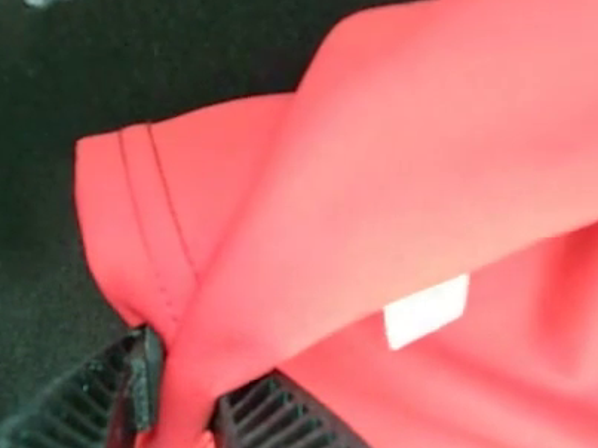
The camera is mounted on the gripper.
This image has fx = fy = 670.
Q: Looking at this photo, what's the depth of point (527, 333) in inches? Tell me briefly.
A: About 7.1 inches.
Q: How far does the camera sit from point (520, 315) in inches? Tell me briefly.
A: Around 7.1 inches.
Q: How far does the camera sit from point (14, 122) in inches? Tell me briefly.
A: Somewhere near 7.9 inches.
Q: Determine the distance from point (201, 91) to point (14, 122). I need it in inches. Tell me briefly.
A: Looks like 2.3 inches.
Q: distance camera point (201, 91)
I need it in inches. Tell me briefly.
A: Somewhere near 7.9 inches.
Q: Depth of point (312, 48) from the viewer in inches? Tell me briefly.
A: Close to 7.9 inches.
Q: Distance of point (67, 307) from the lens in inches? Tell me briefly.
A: It's roughly 7.8 inches from the lens.
